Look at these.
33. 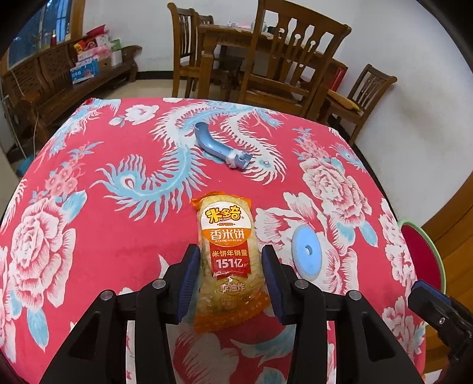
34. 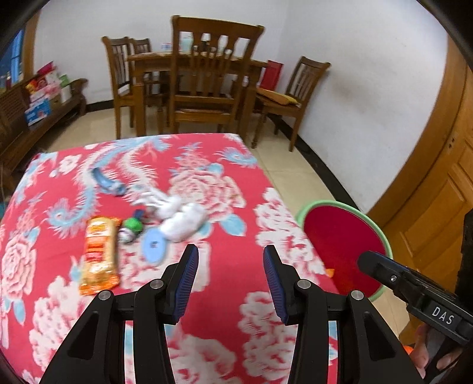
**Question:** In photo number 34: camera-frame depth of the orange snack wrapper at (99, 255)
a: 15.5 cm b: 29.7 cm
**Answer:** a: 15.5 cm

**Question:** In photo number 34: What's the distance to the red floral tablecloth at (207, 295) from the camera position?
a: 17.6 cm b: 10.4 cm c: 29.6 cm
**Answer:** a: 17.6 cm

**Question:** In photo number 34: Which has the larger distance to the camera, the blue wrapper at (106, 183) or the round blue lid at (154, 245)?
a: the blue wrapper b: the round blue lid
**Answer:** a: the blue wrapper

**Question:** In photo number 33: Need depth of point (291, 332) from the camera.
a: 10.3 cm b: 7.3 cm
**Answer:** a: 10.3 cm

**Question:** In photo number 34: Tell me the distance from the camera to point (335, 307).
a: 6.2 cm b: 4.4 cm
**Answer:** a: 6.2 cm

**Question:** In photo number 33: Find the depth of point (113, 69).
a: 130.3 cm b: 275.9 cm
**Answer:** a: 130.3 cm

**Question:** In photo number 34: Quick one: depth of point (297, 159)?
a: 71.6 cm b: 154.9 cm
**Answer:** b: 154.9 cm

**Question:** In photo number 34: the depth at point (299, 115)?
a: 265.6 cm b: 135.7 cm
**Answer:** b: 135.7 cm

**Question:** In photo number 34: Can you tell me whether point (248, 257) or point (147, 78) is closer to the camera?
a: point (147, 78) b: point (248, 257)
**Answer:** b: point (248, 257)

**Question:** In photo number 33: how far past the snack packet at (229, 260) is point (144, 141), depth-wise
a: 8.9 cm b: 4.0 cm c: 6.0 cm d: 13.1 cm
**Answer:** a: 8.9 cm

